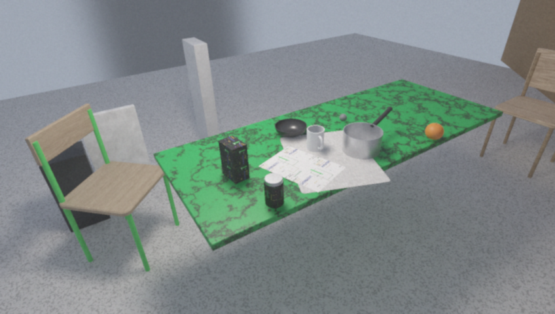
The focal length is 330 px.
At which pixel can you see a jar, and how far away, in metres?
[273, 190], 1.119 metres

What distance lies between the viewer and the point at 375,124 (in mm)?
1494

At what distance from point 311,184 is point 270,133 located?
0.464 metres

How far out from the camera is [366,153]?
1402 millimetres

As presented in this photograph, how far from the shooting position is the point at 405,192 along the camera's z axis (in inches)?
96.93

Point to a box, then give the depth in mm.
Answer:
(234,159), 1238 mm

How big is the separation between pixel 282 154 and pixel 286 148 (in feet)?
0.178

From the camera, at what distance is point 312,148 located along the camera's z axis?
1476 mm

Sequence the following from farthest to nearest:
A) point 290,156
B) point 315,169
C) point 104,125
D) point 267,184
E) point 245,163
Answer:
point 104,125, point 290,156, point 315,169, point 245,163, point 267,184

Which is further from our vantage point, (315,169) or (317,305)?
(317,305)

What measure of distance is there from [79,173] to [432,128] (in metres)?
2.035

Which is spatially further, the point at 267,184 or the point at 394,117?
the point at 394,117

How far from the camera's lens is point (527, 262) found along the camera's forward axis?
6.208ft

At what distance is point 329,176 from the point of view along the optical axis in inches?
52.01

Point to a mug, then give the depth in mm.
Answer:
(315, 138), 1444 mm

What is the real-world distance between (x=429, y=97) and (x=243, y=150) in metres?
1.311

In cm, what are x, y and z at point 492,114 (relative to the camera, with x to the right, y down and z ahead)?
(114.5, -22.8, 176.3)

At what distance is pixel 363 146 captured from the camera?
1.383 meters

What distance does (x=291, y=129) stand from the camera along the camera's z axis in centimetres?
166.2

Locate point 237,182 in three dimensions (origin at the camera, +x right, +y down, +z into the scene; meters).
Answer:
(-0.157, 0.099, 1.294)
